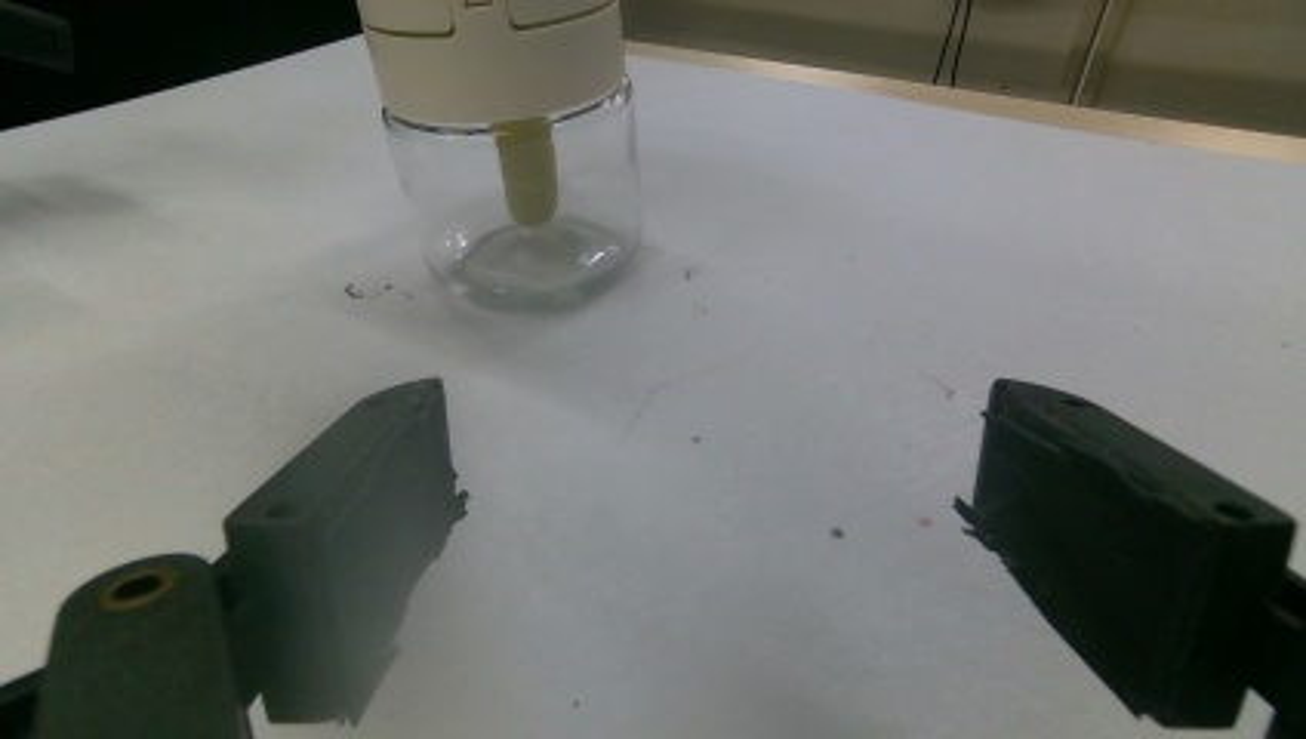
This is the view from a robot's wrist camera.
How long does the stem measure from end to end?
~33 mm.

What does the stem measure across?
~16 mm.

